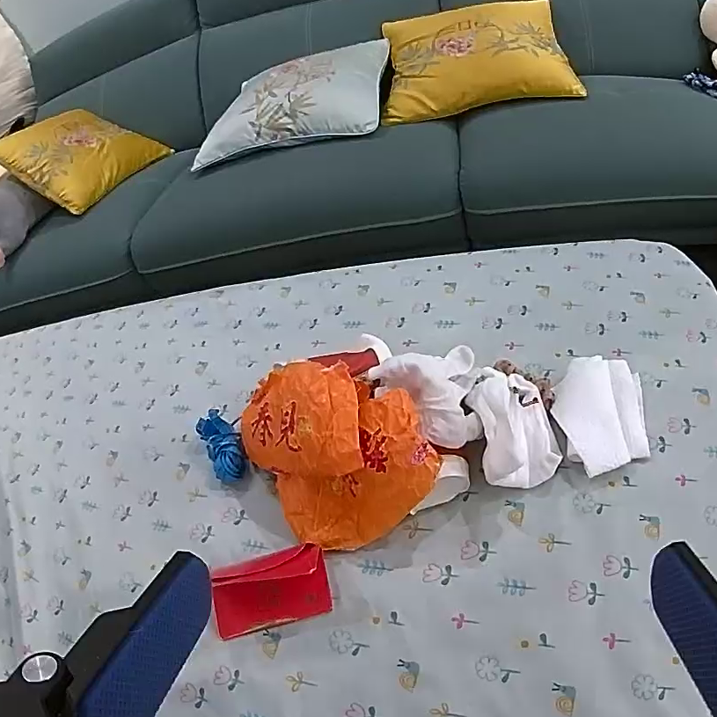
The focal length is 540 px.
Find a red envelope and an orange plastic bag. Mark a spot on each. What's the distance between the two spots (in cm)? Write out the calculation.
Red envelope: at (275, 588), depth ≈ 34.3 cm
Orange plastic bag: at (300, 418), depth ≈ 36.0 cm
Gap in the image plane ≈ 11.8 cm
Depth gap = 36.0 - 34.3 = 1.7 cm
Distance = sqrt(gap in the image plane^2 + depth gap^2) = sqrt(11.8^2 + 1.7^2) = 11.9 cm
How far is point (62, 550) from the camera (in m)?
0.401
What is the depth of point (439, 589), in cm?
34.1
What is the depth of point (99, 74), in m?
1.283
